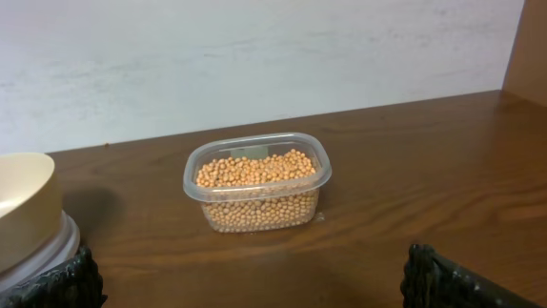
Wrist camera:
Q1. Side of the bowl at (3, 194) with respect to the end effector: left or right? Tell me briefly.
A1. Hmm, left.

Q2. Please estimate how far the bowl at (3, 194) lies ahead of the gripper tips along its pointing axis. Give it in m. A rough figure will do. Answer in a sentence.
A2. The bowl at (3, 194) is 0.25 m ahead.

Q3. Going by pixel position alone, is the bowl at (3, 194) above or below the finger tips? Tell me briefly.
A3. The bowl at (3, 194) appears above the finger tips in the camera image.

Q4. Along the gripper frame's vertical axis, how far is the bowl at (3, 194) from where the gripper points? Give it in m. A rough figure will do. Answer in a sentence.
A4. You'd move 0.11 m down.

